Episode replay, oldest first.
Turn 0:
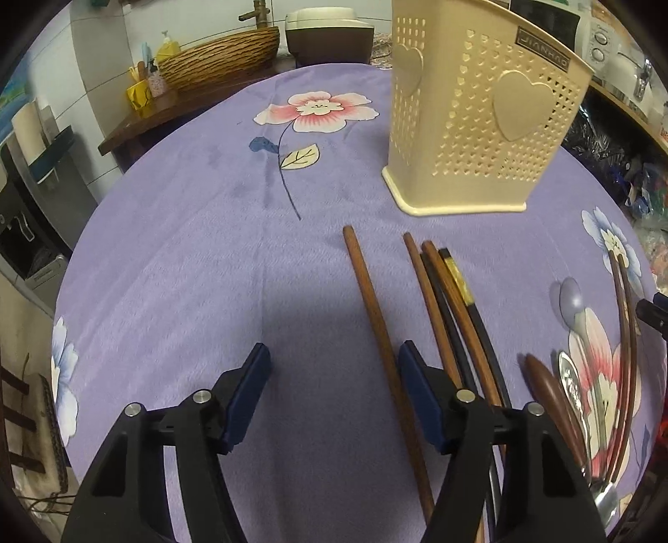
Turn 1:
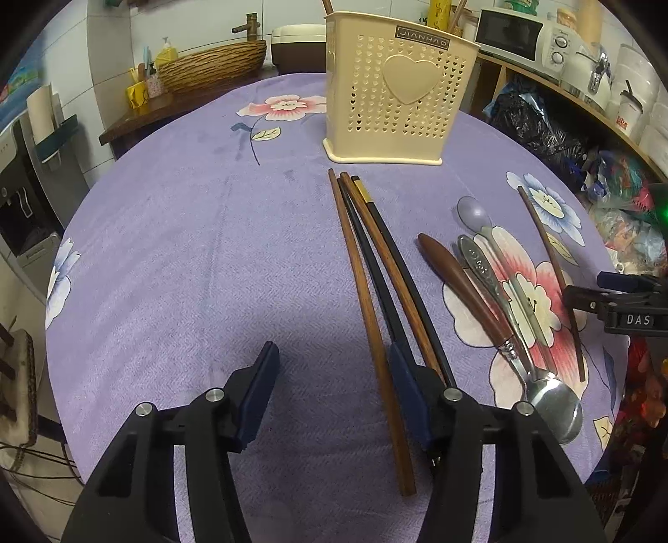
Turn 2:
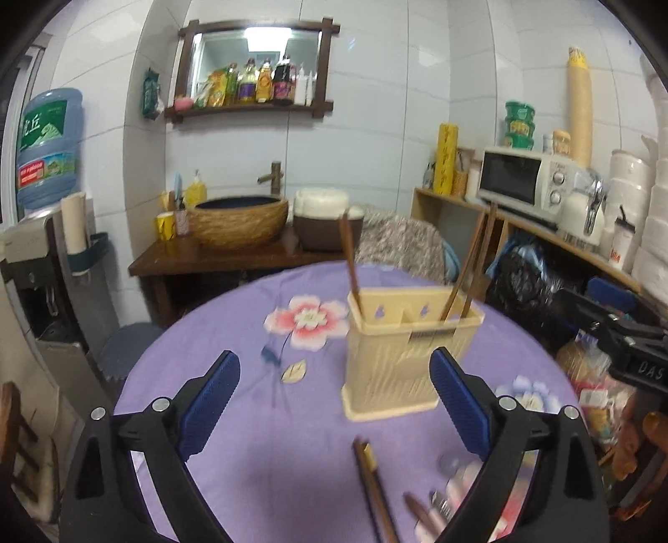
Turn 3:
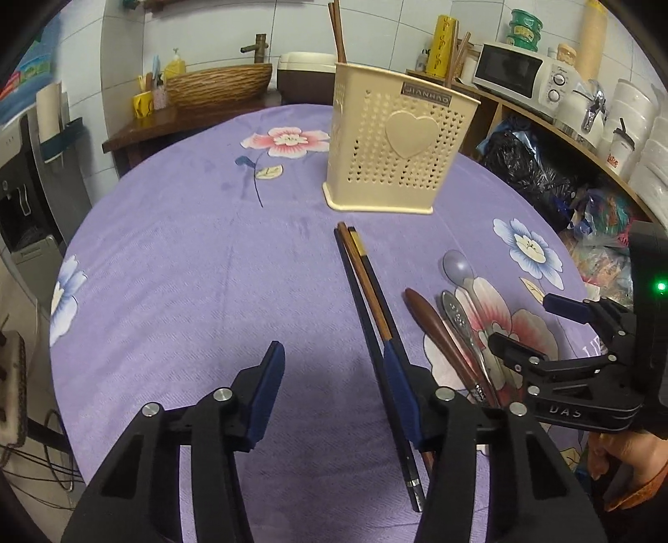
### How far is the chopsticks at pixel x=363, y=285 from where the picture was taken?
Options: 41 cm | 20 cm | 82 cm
20 cm

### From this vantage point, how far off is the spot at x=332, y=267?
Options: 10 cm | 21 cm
21 cm

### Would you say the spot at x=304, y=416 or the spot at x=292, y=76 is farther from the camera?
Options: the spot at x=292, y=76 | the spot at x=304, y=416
the spot at x=292, y=76

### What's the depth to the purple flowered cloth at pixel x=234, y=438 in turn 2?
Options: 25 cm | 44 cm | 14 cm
25 cm

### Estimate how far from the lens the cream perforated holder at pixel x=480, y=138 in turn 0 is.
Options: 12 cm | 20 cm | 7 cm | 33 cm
12 cm

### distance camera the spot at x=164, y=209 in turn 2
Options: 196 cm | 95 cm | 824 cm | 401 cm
95 cm

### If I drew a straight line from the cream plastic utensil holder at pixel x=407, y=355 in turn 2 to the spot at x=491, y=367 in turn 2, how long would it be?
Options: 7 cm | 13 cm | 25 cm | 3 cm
25 cm

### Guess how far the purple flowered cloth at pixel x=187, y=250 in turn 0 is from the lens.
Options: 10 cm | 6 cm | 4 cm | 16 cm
16 cm

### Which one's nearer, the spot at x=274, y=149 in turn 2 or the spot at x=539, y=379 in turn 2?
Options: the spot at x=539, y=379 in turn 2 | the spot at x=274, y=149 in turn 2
the spot at x=539, y=379 in turn 2

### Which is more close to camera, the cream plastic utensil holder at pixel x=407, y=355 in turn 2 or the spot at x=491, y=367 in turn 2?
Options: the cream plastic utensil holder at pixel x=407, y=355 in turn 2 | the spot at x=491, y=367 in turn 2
the cream plastic utensil holder at pixel x=407, y=355 in turn 2

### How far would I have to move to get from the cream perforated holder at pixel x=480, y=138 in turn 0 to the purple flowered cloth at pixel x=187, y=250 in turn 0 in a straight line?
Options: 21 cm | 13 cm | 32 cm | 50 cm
21 cm

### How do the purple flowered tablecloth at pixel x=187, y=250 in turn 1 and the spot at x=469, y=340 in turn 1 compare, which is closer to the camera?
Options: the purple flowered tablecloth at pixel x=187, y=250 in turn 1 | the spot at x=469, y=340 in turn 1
the spot at x=469, y=340 in turn 1

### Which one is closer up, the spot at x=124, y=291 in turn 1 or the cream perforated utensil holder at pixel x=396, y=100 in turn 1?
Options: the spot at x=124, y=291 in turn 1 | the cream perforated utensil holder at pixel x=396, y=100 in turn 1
the spot at x=124, y=291 in turn 1

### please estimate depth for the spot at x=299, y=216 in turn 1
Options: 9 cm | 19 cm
19 cm

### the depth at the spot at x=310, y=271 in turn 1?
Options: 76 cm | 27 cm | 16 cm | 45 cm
16 cm

